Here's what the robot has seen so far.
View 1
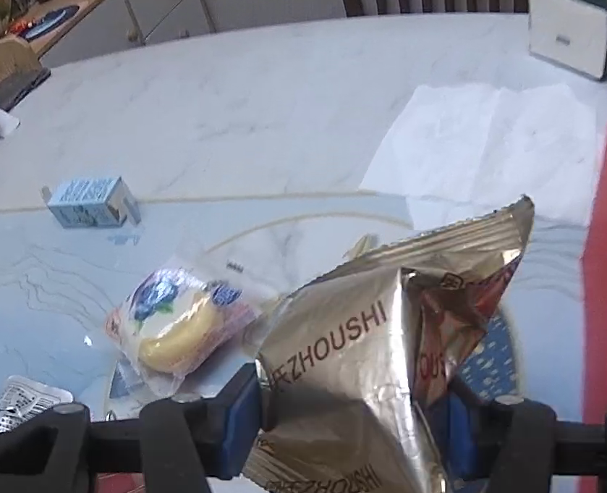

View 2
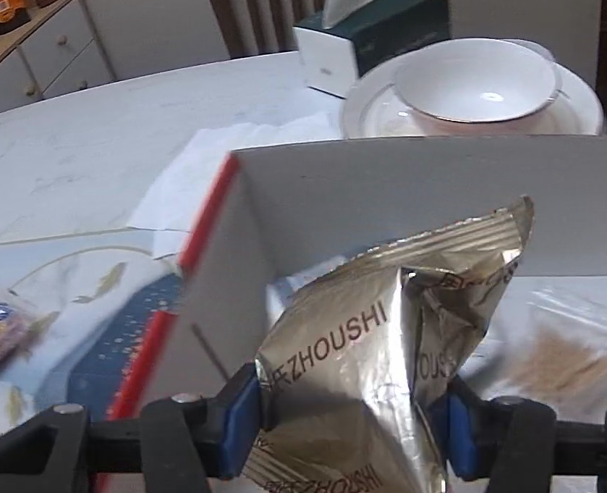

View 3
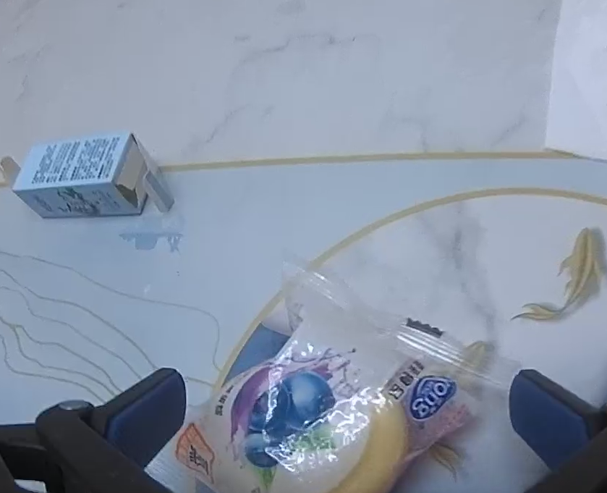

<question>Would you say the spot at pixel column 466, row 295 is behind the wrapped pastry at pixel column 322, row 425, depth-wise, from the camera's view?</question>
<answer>Yes.</answer>
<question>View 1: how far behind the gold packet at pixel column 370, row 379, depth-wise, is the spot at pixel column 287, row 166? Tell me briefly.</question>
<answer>Just about 31.8 centimetres.</answer>
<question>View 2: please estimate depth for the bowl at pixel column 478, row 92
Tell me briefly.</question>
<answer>Depth: 37.0 centimetres.</answer>
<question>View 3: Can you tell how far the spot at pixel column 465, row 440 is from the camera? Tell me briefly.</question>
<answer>Somewhere near 17.4 centimetres.</answer>
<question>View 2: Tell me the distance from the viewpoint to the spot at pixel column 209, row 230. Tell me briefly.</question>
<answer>About 27.1 centimetres.</answer>
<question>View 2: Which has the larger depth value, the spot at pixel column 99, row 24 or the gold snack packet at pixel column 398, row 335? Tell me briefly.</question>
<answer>Farther: the spot at pixel column 99, row 24</answer>
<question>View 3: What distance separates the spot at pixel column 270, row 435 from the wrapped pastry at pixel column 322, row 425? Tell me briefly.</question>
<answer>roughly 1.5 centimetres</answer>
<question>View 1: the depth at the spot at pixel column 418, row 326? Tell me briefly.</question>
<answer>The camera is 11.3 centimetres from the spot at pixel column 418, row 326.</answer>
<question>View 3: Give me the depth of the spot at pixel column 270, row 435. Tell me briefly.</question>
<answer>About 14.6 centimetres.</answer>
